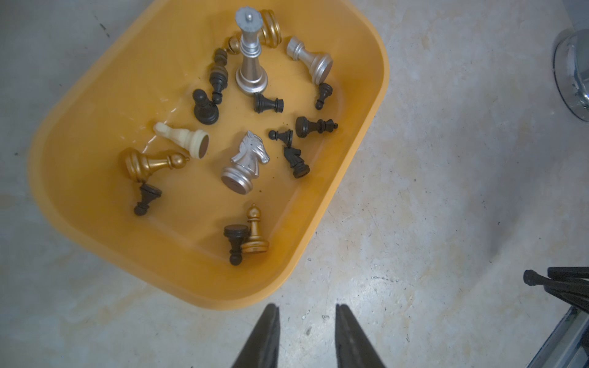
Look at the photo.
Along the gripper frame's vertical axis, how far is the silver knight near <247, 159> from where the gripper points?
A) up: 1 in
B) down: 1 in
A) up: 1 in
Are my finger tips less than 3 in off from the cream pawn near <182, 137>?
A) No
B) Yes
A) No
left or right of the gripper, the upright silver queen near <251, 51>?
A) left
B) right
A) left
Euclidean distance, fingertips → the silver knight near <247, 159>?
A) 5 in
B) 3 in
A) 5 in
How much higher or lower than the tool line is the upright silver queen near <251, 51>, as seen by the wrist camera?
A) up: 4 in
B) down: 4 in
A) up: 4 in
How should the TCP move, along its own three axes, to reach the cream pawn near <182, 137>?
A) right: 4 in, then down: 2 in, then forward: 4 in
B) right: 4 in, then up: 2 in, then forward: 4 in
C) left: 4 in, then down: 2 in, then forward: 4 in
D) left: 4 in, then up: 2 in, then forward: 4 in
D) left: 4 in, then up: 2 in, then forward: 4 in
